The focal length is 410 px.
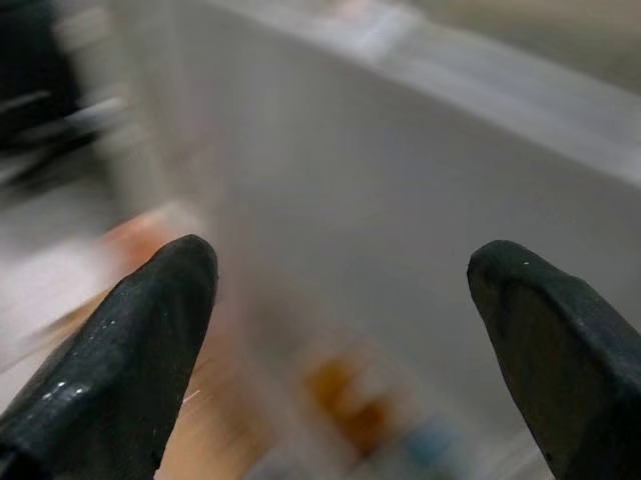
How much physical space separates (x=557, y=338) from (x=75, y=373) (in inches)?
2.96

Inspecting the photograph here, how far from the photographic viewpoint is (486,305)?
9.4 centimetres

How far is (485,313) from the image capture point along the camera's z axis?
9.5 centimetres

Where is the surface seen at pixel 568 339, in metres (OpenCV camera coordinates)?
(0.040, 0.017, 0.065)

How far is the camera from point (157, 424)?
7.0 cm

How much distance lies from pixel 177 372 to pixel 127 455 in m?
0.02

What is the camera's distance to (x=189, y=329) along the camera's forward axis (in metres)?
0.08

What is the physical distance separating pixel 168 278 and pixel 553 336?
7.0 centimetres

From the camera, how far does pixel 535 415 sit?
77 millimetres

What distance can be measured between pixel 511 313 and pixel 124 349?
2.83 inches

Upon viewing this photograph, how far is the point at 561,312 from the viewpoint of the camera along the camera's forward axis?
0.07 m

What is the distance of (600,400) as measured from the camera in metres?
0.06

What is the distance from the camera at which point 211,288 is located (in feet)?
0.32

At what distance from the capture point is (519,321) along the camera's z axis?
3.12 inches

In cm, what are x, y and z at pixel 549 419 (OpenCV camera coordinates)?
(4.2, 3.3, 7.2)

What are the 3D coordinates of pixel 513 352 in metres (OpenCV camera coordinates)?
(0.040, 0.024, 0.083)

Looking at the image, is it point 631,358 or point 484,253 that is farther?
point 484,253

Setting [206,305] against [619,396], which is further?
[206,305]
